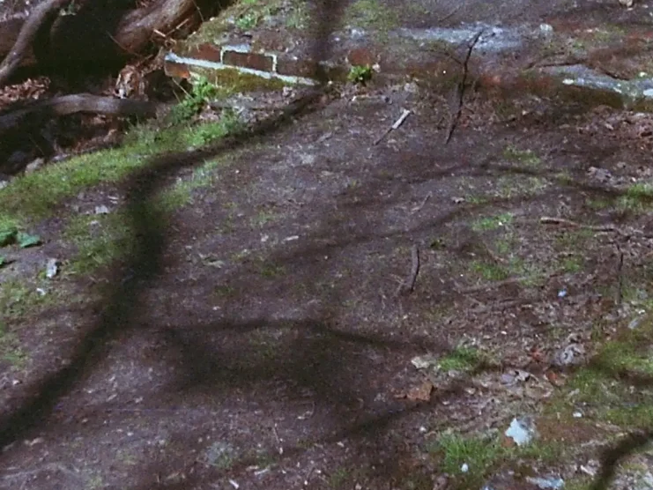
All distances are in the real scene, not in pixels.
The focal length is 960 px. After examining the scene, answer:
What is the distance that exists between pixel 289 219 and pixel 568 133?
1.62 m

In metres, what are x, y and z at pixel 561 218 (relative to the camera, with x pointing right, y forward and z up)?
(1.08, 4.43, 0.12)

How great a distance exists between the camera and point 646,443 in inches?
120

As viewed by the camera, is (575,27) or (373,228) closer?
(373,228)

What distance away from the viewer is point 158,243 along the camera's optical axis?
183 inches

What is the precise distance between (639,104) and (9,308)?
341 cm

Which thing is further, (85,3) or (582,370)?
(85,3)

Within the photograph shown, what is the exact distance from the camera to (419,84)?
5745mm

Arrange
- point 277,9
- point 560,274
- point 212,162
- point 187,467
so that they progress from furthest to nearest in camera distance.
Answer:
1. point 277,9
2. point 212,162
3. point 560,274
4. point 187,467

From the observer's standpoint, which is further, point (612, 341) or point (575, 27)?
point (575, 27)

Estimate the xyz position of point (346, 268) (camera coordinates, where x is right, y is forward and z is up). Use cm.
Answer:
(9, 426, -10)

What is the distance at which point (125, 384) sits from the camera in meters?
3.70

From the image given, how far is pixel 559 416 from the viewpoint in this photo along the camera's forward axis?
325 cm

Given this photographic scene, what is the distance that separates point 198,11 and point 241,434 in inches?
163

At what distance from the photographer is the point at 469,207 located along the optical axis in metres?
4.60

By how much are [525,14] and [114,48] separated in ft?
9.61

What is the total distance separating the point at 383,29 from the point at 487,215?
6.82 feet

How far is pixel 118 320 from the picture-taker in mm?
4091

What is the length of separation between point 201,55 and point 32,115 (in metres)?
1.26

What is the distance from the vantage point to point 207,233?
4.69 meters

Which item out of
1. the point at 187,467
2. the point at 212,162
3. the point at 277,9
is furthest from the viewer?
the point at 277,9

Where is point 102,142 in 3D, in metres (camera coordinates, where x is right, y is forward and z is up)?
(-1.39, 5.98, 0.64)

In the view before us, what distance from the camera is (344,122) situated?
5.55m
